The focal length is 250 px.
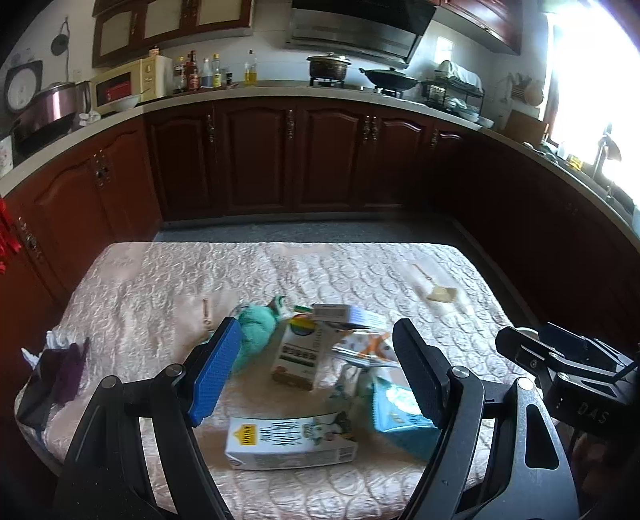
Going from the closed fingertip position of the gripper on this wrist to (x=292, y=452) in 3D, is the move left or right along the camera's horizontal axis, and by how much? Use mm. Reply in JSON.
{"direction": "left", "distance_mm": 20}

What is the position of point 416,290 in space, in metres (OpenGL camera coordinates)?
(0.174, -0.052, -0.399)

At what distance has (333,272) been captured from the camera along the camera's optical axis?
0.42 m

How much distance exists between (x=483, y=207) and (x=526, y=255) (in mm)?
468

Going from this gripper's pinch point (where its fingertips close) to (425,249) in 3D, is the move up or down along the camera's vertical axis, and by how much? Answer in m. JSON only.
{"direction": "up", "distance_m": 0.057}

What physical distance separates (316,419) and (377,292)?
0.24 metres

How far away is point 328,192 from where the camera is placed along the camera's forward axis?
139.7 cm

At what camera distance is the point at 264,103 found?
997mm

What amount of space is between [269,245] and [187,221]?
3.662 ft

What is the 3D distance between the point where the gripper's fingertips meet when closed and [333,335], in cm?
14.4

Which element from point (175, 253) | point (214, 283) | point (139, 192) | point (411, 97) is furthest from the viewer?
point (411, 97)

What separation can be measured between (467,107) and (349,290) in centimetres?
199.4

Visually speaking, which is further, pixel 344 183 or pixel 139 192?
pixel 344 183

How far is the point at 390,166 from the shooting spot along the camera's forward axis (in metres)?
1.35

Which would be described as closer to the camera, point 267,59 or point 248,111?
point 248,111

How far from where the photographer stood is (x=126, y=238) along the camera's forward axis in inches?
33.91

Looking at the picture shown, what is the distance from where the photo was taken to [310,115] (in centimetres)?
108.2

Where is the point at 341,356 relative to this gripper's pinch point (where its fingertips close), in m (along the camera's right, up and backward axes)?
(0.023, -0.050, -0.075)

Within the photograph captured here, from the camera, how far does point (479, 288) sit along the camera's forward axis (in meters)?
0.40

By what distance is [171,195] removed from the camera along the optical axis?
1.19 metres

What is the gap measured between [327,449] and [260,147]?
126.2cm

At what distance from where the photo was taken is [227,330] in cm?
9.9

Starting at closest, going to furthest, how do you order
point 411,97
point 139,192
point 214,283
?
point 214,283, point 139,192, point 411,97

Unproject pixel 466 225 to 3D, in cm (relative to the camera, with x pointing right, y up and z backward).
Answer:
(110.3, 25.5, -154.6)

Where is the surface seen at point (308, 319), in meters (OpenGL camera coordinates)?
(-0.009, -0.075, -0.309)

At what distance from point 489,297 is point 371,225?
1204 millimetres

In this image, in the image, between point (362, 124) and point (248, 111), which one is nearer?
point (248, 111)
